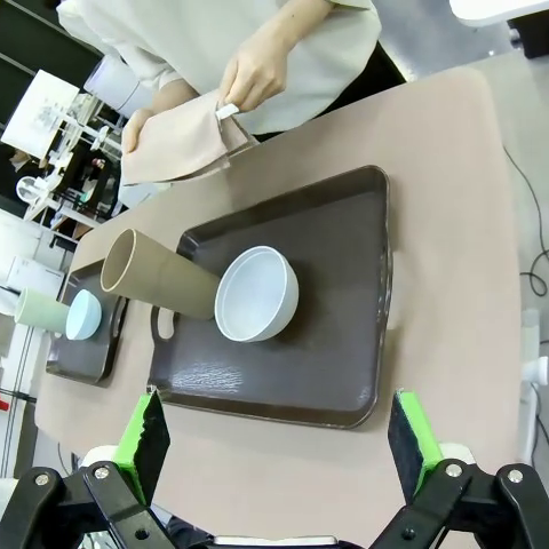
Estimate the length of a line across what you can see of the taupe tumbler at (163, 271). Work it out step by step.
Physical size: about 7.2 cm
Edges: (154, 304), (169, 250)
Apparent size = sqrt((169 - 154)^2 + (304 - 250)^2) = 56 px
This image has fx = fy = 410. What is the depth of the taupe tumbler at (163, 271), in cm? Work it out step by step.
Distance from the camera = focal length * physical size / apparent size = 410 * 7.2 / 56 = 52.7 cm
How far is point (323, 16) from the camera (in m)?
0.481
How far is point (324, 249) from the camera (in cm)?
49.1
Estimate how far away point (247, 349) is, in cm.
52.2
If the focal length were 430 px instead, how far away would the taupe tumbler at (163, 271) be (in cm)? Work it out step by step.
Distance from the camera = focal length * physical size / apparent size = 430 * 7.2 / 56 = 55.3 cm
